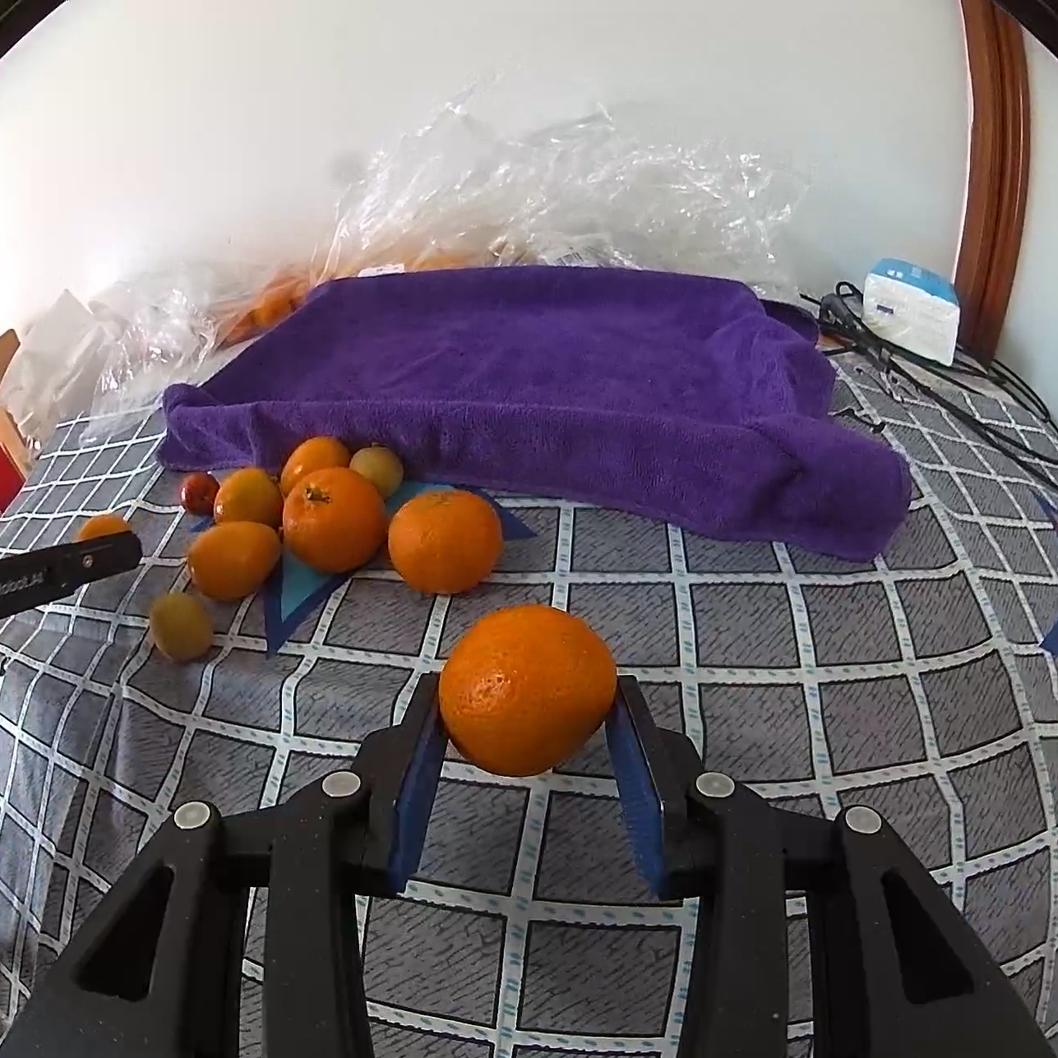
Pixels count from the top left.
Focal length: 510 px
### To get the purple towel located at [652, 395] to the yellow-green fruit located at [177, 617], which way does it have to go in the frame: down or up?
down

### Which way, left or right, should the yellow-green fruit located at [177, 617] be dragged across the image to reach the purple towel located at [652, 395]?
right

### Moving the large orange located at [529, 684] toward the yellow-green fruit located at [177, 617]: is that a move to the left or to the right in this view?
left

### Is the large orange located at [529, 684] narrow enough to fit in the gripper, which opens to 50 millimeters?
yes

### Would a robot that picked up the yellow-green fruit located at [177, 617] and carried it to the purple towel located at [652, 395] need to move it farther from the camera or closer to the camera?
farther

